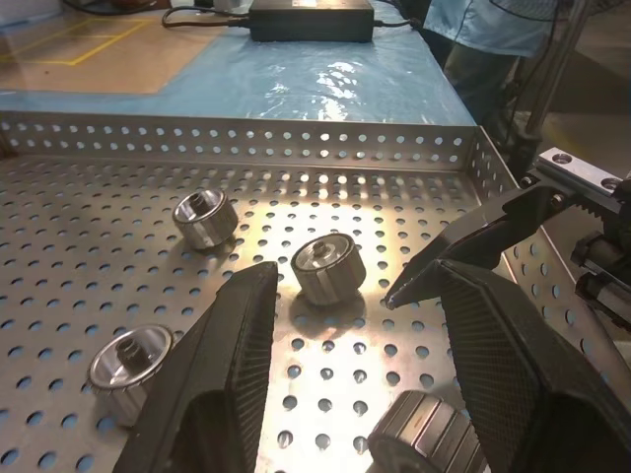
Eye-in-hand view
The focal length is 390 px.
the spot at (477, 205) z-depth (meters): 0.285
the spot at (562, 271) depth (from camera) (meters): 0.205
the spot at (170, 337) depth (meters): 0.188
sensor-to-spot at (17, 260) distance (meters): 0.245
